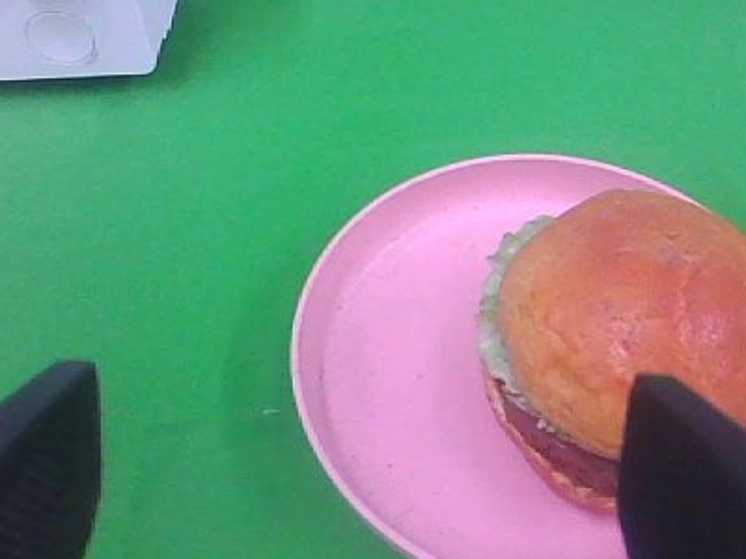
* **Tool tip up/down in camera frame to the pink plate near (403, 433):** Down
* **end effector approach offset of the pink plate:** 22.2 cm
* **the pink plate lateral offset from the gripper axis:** Right: 1.8 cm
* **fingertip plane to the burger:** 17.9 cm
